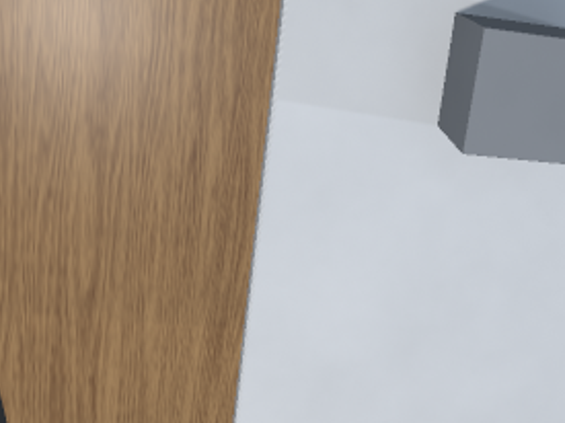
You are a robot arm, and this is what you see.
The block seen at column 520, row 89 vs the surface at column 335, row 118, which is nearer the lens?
Closer: the block seen at column 520, row 89
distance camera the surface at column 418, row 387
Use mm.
490 mm from the camera.
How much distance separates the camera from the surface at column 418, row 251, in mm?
It's 460 mm away.
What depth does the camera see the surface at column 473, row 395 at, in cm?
Roughly 49.4 cm.
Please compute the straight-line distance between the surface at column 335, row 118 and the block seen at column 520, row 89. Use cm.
Best guess: 10.1 cm.
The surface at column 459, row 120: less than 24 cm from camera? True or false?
false
